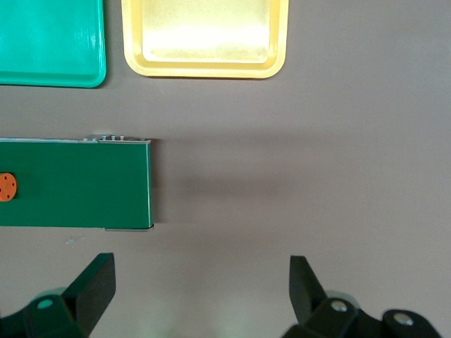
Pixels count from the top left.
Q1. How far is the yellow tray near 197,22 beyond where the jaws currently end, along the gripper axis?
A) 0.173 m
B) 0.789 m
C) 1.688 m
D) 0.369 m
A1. D) 0.369 m

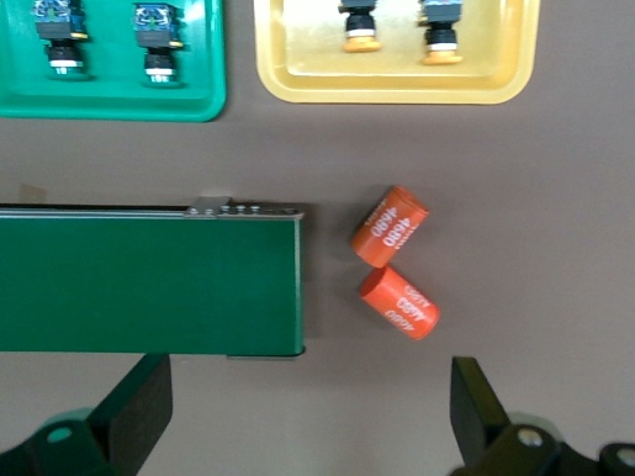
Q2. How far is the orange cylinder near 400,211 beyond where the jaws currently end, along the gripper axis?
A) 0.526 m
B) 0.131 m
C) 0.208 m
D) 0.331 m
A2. D) 0.331 m

